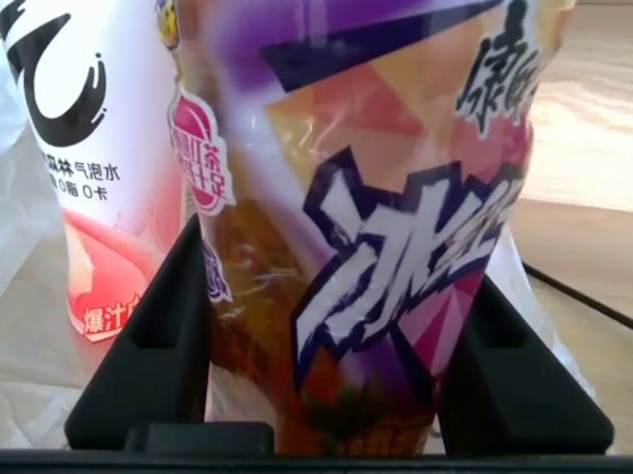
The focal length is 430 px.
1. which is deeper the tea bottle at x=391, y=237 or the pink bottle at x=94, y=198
The pink bottle is further away.
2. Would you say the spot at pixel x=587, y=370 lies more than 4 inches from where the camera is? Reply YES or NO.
YES.
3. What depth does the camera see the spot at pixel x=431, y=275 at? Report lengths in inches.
2.6 inches, roughly.
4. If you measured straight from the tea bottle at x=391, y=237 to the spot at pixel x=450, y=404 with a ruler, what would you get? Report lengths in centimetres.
Approximately 4.5 centimetres.
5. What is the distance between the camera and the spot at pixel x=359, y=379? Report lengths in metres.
Depth: 0.075 metres.
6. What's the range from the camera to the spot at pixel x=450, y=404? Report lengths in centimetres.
8.7 centimetres, roughly.
